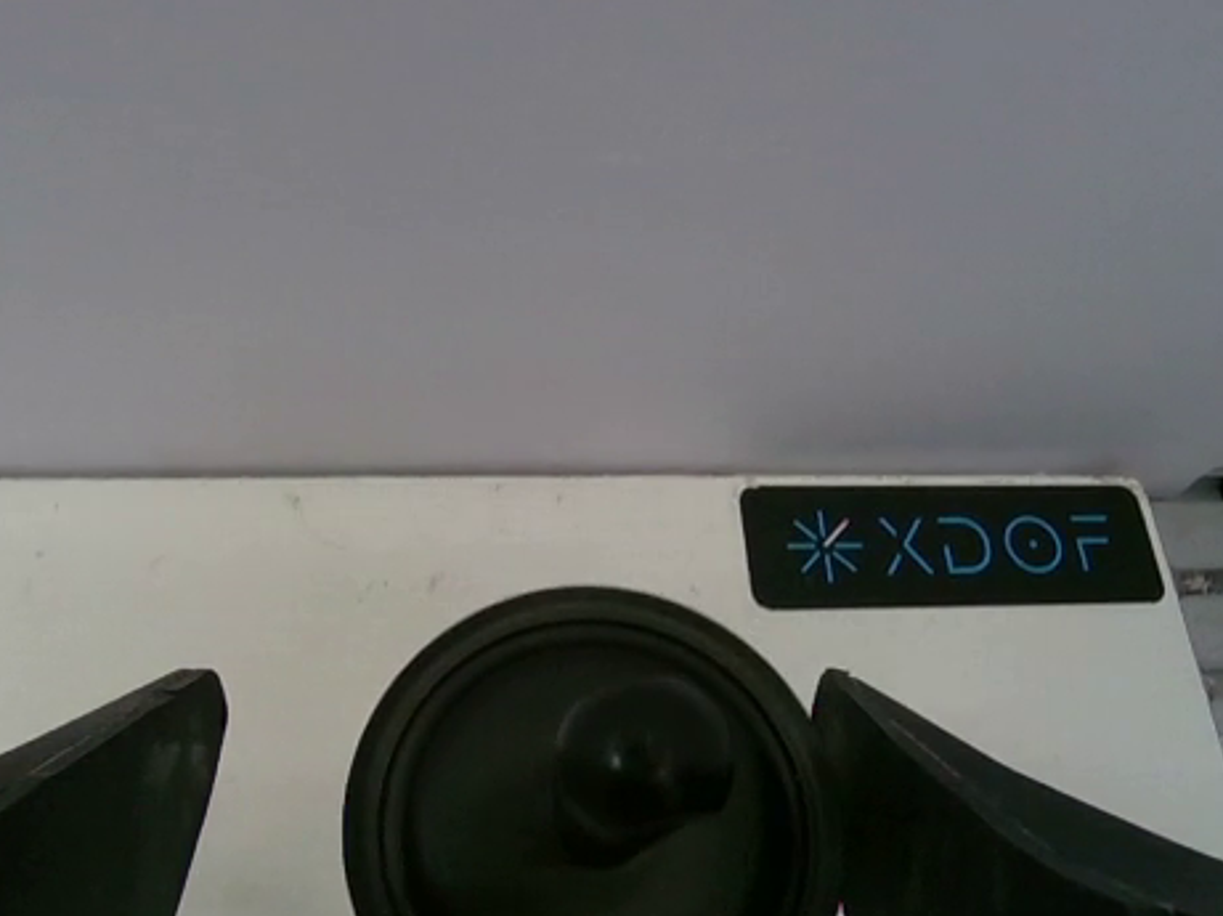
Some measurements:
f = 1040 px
[request] length the XDOF label please
Report lengths in millimetres.
[reply] 109 millimetres
[request] distance from camera to the XDOF label (millimetres)?
[reply] 267 millimetres
